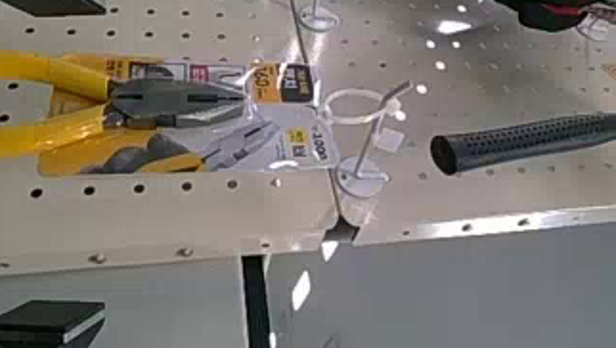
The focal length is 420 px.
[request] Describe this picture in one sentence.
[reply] A pair of yellow-handled pliers on a packaging card hangs against a pale perforated panel, with a black textured tool handle off to the right.
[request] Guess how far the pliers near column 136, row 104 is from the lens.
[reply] About 0.185 metres from the camera.
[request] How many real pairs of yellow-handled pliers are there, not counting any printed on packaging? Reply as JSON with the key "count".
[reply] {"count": 1}
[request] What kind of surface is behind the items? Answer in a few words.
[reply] A pale perforated pegboard panel
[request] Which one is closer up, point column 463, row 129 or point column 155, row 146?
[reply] Closer: point column 155, row 146
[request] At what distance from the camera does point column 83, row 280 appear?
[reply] Estimated at 0.249 metres.
